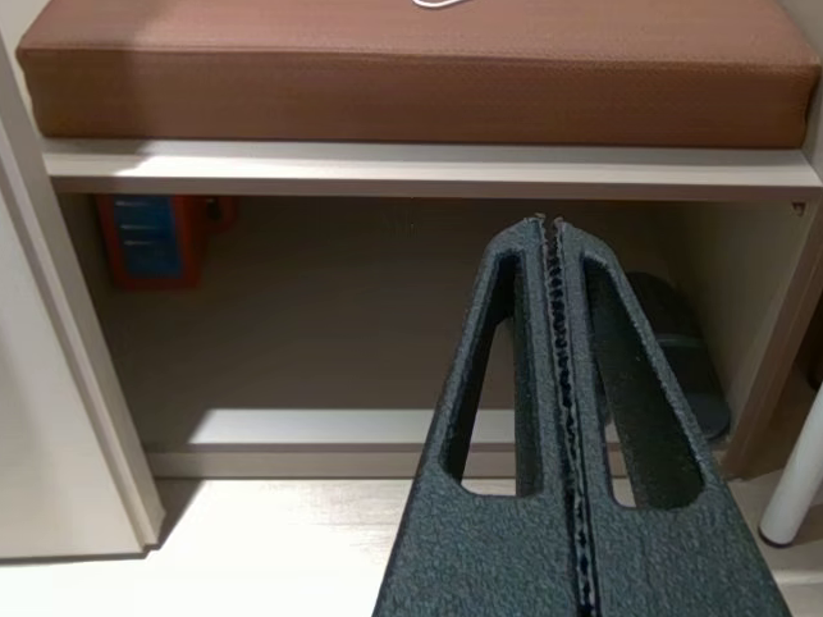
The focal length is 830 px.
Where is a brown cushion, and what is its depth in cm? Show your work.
Pixel: (411, 35)
Endpoints: (40, 13), (794, 24)
Apparent span = sqrt((794 - 40)^2 + (24 - 13)^2) = 754 px
True span: about 67.1 cm
Distance = focal length * true span / apparent span = 830 * 67.1 / 754 = 73.9 cm
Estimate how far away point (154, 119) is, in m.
0.715
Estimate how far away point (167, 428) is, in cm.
94.7
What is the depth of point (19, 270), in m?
0.634
